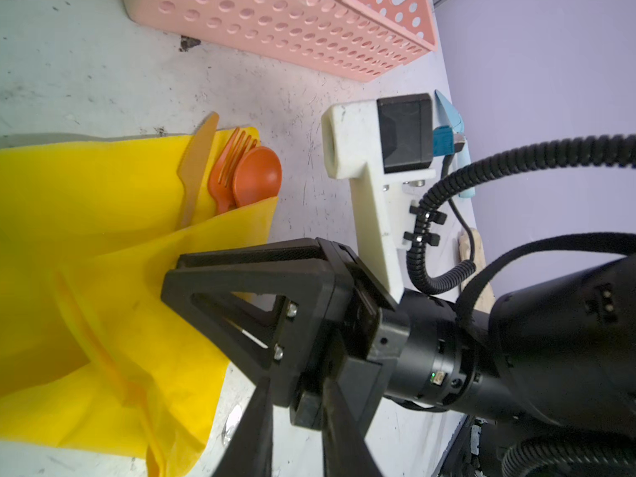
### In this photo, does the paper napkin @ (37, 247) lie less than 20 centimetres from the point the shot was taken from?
Yes

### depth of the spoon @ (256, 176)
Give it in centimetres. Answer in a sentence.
The spoon @ (256, 176) sits 20 centimetres from the camera.

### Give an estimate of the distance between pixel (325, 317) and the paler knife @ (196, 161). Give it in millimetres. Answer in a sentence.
From pixel (325, 317) to the paler knife @ (196, 161) it is 123 millimetres.

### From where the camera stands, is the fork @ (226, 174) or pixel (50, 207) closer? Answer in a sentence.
For the fork @ (226, 174) versus pixel (50, 207), closer to the camera is pixel (50, 207).

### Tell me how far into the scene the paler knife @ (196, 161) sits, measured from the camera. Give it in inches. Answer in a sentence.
The paler knife @ (196, 161) sits 7 inches from the camera.

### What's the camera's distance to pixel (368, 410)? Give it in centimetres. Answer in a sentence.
From the viewpoint of this photo, pixel (368, 410) is 12 centimetres away.

